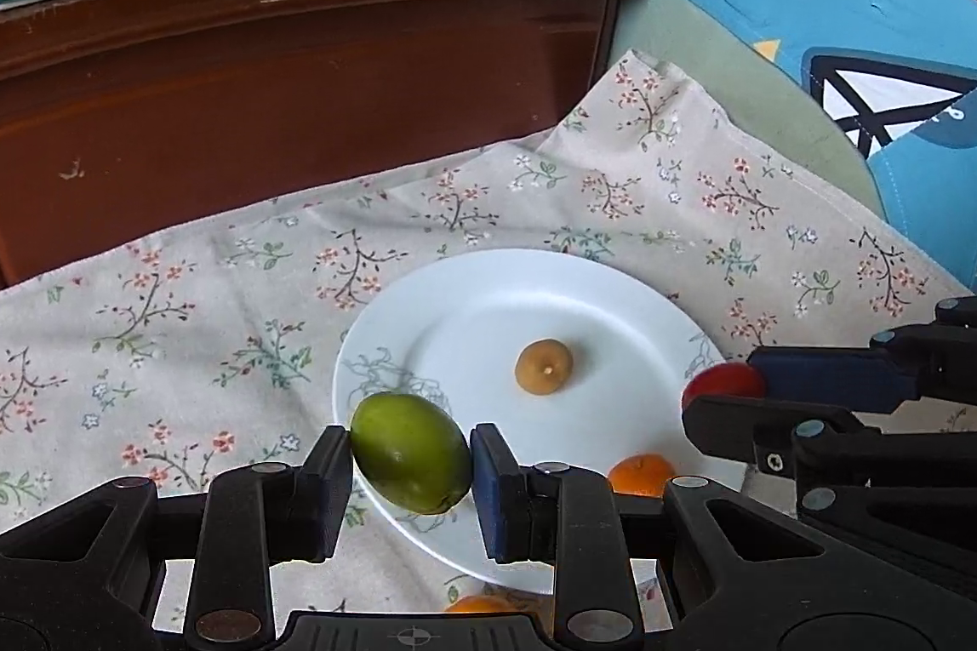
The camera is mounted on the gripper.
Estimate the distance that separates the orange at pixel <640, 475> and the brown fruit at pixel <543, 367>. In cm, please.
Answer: Roughly 7.1 centimeters.
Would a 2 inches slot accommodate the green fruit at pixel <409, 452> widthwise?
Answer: Yep.
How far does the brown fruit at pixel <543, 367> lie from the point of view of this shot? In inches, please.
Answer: Roughly 11.5 inches.
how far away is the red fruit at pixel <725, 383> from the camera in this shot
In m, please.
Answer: Roughly 0.170 meters.
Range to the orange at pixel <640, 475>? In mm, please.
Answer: Roughly 245 millimeters.
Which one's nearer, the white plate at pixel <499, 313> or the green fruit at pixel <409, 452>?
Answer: The green fruit.
